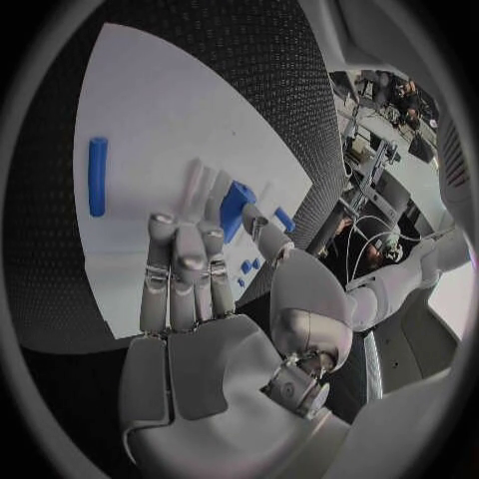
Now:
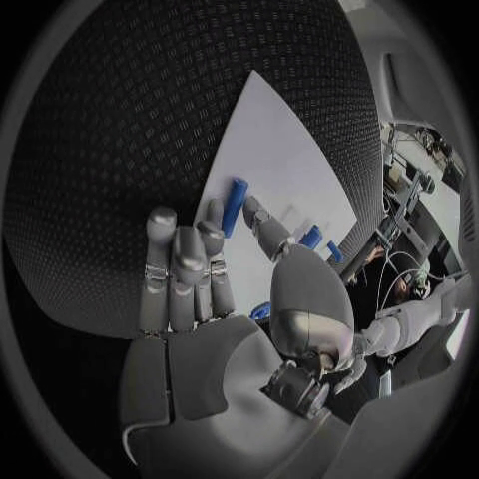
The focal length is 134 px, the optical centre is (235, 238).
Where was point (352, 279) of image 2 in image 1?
[323, 252]
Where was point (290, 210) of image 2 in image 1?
[196, 167]
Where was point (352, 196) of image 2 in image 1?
[300, 150]
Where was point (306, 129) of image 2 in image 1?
[193, 57]
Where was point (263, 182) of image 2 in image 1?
[140, 136]
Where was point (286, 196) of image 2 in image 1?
[182, 148]
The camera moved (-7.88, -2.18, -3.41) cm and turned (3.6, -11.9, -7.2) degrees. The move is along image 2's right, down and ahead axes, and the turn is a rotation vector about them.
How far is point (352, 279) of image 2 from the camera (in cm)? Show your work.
Match in image 1: (323, 252)
Lens distortion: too large to triangulate
Estimated depth ≈ 120.0 cm
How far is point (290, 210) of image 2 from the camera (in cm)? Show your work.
Match in image 1: (196, 167)
Lens distortion: too large to triangulate
Estimated depth ≈ 16.7 cm
